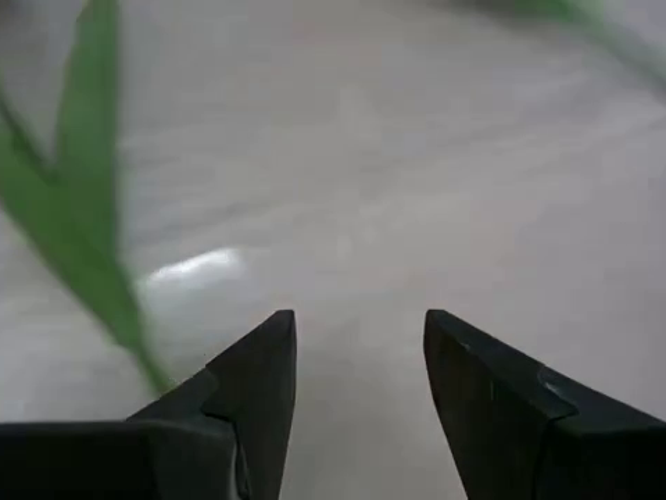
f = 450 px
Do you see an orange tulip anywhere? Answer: No.
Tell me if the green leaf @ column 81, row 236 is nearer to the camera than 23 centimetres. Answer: Yes.
